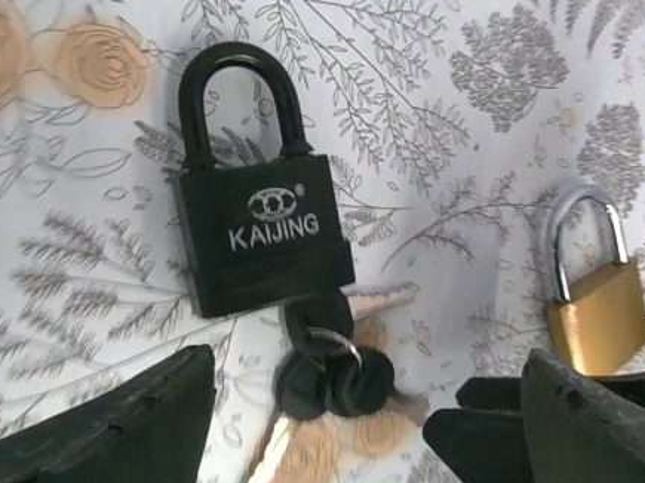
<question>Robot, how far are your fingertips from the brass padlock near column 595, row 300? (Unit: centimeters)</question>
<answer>21.1</answer>
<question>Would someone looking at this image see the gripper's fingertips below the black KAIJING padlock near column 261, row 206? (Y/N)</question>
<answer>Y.</answer>
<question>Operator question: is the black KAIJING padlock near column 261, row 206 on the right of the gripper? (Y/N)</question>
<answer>N.</answer>
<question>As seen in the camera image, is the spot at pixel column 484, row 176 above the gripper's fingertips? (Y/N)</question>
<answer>Y.</answer>
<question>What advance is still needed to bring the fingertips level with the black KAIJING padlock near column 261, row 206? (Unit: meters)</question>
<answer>0.070</answer>
